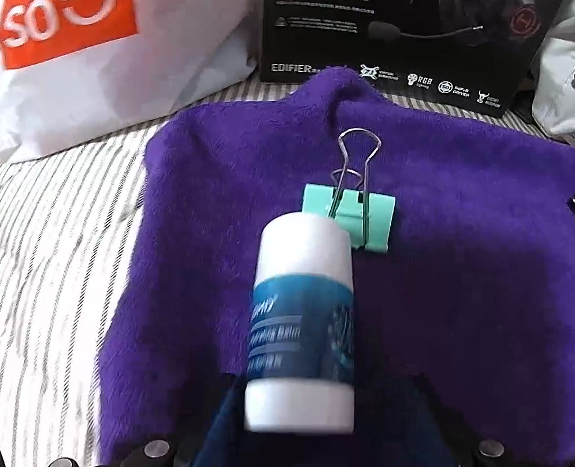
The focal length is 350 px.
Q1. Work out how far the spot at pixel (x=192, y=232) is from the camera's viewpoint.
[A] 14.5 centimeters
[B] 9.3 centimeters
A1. [A]

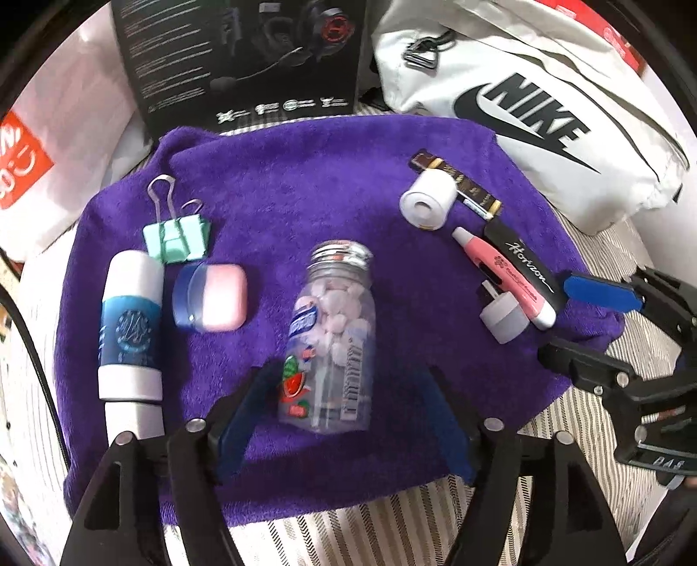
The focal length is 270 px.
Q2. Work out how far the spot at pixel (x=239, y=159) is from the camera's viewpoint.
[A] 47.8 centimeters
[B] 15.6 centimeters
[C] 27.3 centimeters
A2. [B]

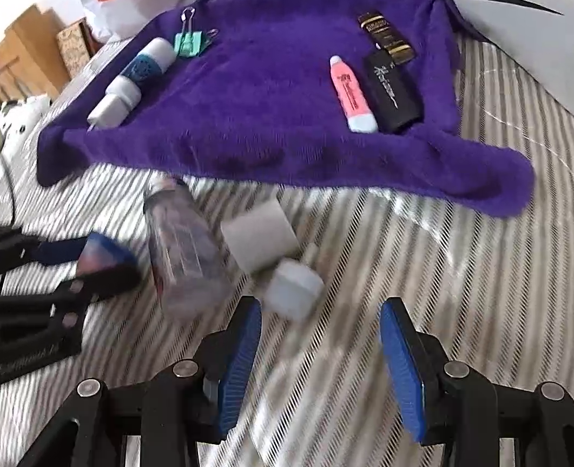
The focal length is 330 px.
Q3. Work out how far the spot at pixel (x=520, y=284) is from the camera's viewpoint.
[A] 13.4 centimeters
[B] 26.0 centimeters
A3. [A]

